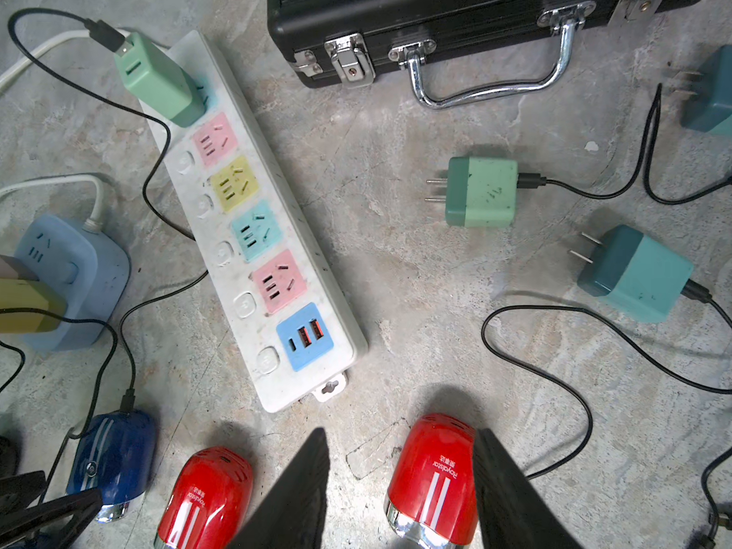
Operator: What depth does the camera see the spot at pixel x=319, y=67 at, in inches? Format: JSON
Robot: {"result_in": 9.6}
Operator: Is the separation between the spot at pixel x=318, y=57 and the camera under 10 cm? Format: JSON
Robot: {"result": false}
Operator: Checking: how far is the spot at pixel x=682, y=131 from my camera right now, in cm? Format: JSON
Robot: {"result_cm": 19.2}
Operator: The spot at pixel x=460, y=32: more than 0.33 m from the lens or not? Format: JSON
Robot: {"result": false}
